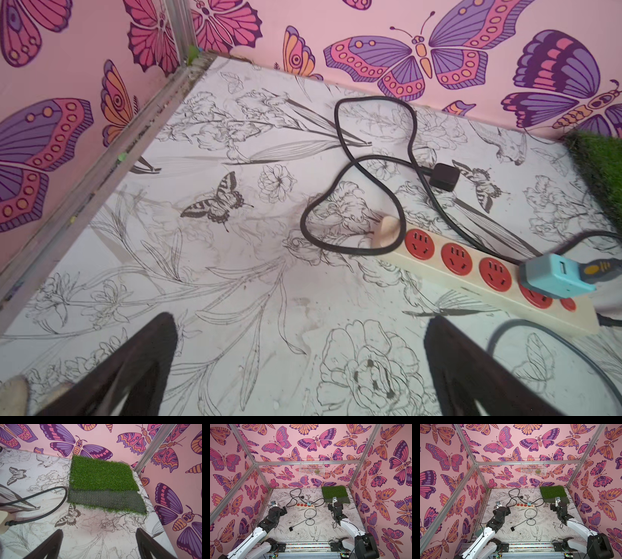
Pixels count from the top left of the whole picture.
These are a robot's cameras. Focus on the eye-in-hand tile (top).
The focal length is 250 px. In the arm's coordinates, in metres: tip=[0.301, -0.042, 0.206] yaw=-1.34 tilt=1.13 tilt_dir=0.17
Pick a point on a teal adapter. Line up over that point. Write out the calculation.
Teal adapter: at (556, 276)
Going straight down, the gripper lands at: (277, 368)
Error right in the image ≈ 0.271 m
Error up in the image ≈ 0.067 m
Image right, in the arm's axes = (cos(yaw), sin(yaw)) = (cos(-1.34), sin(-1.34)) = (0.229, -0.973)
Image up, in the arm's axes = (-sin(yaw), cos(yaw)) = (0.973, 0.229)
Move = error right · image right + error up · image up = 0.271 · (0.229, -0.973) + 0.067 · (0.973, 0.229) = (0.127, -0.248) m
Goal = tip + move = (0.301, -0.042) + (0.127, -0.248) = (0.428, -0.290) m
Distance to move = √(0.127² + (-0.248)²) = 0.279 m
Lined up before the move (within 0.02 m)? 0.279 ≥ 0.02, so no
